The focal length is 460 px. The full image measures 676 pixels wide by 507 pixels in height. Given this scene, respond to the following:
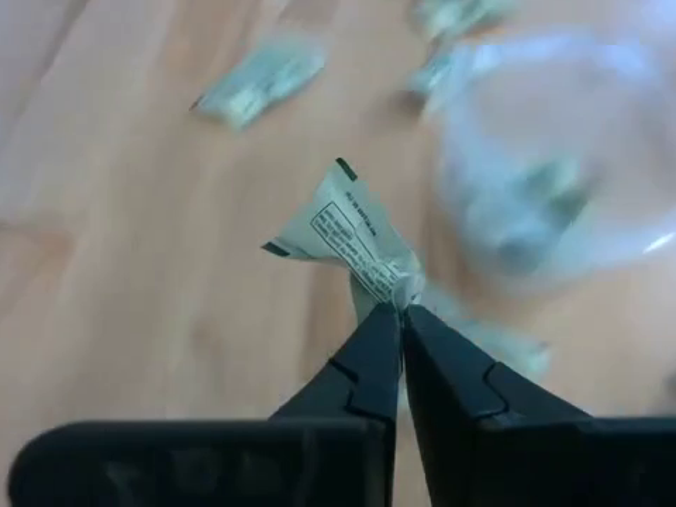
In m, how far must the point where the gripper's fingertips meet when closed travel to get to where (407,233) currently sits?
0.080

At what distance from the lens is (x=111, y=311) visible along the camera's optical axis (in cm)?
16.1

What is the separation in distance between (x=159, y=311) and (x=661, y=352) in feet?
0.596

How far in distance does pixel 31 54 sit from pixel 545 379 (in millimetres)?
264

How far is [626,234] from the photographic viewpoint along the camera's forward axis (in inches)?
7.41

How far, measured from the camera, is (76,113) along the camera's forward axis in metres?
0.205

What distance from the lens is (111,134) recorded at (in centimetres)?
20.0

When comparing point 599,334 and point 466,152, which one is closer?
point 599,334

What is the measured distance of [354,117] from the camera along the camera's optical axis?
21.3 centimetres

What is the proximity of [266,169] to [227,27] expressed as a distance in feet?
0.322

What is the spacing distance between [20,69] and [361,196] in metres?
0.197

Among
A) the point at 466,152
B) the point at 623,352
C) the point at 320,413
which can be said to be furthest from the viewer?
the point at 466,152

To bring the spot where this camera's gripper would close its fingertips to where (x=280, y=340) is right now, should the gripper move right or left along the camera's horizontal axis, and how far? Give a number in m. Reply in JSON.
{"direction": "left", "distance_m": 0.036}

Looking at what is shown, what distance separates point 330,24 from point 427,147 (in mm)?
96

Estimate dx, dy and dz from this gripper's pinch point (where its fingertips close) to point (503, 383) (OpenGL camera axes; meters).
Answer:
(0.008, -0.001, 0.042)

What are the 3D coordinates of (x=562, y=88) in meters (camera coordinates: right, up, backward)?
(0.119, 0.087, -0.234)

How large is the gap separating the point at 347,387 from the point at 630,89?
256 mm

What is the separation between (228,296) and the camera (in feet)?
0.543

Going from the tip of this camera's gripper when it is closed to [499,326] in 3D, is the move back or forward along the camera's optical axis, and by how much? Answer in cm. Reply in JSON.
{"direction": "forward", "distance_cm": 5.6}

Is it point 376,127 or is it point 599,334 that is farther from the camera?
point 376,127

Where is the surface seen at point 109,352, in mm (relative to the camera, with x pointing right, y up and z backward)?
(-74, -32, -154)

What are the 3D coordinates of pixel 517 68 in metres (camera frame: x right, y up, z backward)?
(0.097, 0.099, -0.239)

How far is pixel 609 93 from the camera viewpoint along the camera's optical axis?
0.234 meters

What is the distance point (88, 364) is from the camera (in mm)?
151

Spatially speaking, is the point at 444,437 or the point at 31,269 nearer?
the point at 444,437

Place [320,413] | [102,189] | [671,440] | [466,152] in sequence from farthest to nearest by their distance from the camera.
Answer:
[466,152] → [102,189] → [320,413] → [671,440]

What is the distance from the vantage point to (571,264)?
0.178 m
